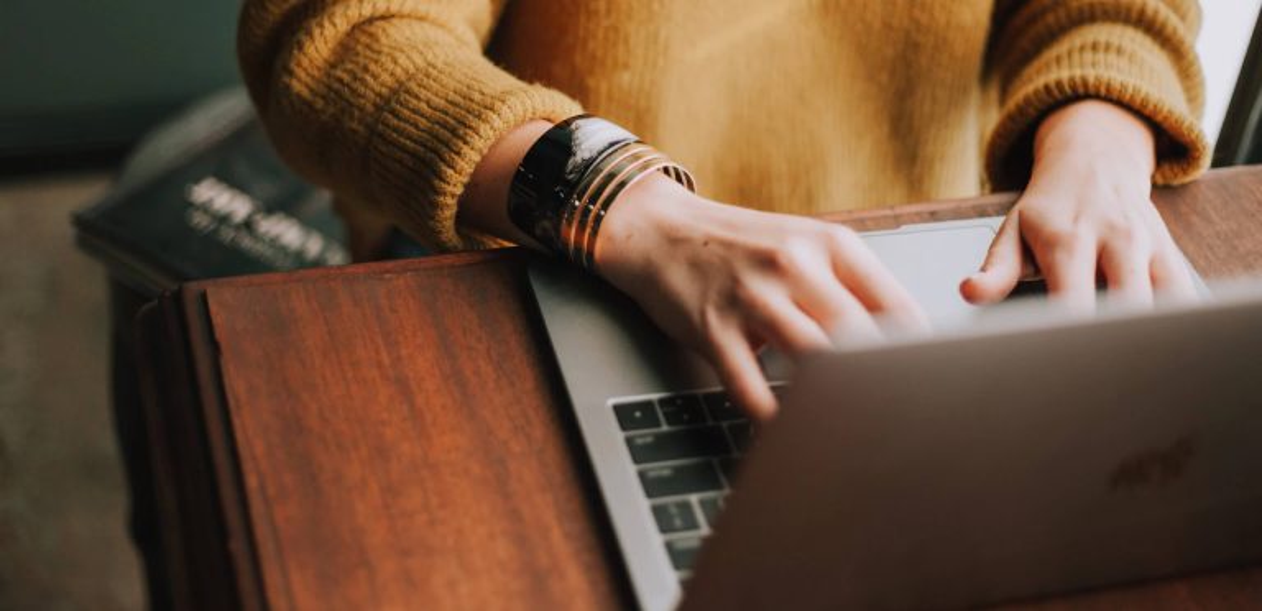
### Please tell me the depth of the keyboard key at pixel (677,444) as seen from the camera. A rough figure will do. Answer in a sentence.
The camera is 68 cm from the keyboard key at pixel (677,444).

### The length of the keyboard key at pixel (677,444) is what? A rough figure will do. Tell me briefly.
About 4 cm, I think.

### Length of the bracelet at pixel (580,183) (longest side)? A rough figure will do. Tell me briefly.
7 cm, roughly.

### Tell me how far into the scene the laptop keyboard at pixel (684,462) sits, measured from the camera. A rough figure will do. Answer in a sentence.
The camera is 68 cm from the laptop keyboard at pixel (684,462).

